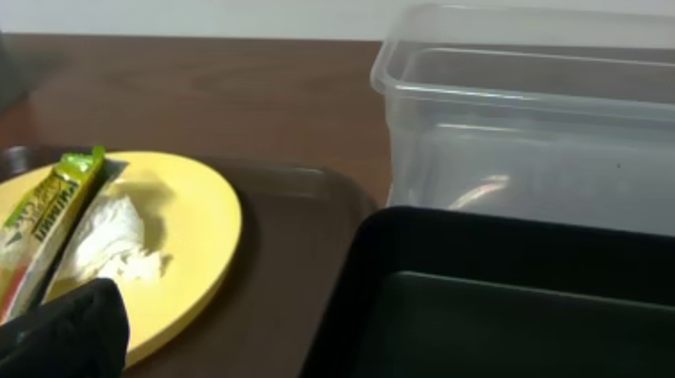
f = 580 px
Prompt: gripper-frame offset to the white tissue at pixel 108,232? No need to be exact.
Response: Left by 167 millimeters, down by 120 millimeters, forward by 196 millimeters

